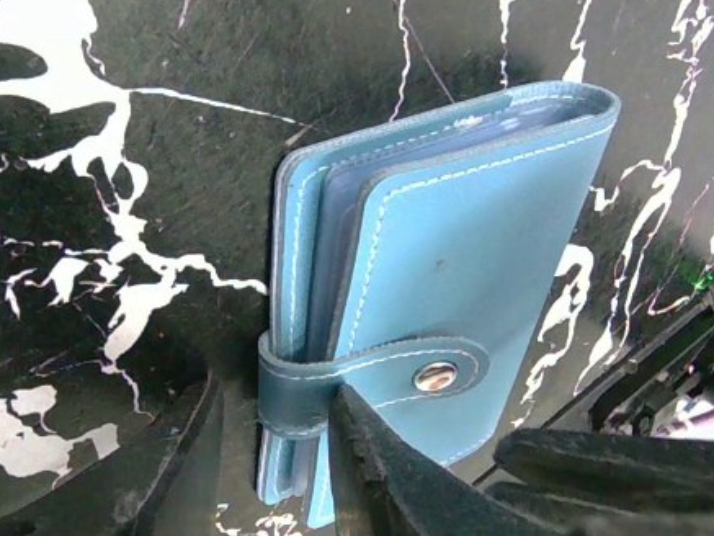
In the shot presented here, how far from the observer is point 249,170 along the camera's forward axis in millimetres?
121

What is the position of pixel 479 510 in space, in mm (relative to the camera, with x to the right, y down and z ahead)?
(13, 26, 78)

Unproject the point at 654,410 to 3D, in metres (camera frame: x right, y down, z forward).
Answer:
(0.150, 0.073, 0.373)

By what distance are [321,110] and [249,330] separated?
0.157ft

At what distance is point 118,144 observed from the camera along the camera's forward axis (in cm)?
10.1

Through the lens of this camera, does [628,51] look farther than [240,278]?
Yes

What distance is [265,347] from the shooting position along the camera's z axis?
143mm

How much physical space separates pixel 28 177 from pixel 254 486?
112 millimetres

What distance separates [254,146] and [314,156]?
1.2cm

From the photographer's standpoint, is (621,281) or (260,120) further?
(621,281)

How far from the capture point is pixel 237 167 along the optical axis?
0.118 meters

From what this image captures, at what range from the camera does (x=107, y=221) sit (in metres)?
0.107

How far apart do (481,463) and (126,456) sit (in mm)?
208

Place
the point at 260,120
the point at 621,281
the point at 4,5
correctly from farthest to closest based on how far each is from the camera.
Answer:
the point at 621,281
the point at 260,120
the point at 4,5

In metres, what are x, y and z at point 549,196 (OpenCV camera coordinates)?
(0.039, -0.015, 0.152)

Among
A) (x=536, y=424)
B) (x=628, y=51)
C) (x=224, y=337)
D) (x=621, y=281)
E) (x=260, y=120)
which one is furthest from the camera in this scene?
(x=536, y=424)

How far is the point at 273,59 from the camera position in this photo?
0.111m

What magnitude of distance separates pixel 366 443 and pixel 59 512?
4.4 centimetres

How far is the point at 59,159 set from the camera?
0.096 m

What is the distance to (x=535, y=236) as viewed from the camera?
0.158 m

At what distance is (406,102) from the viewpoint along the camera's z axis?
137 millimetres

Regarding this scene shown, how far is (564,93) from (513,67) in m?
0.013

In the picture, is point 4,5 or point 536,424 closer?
point 4,5
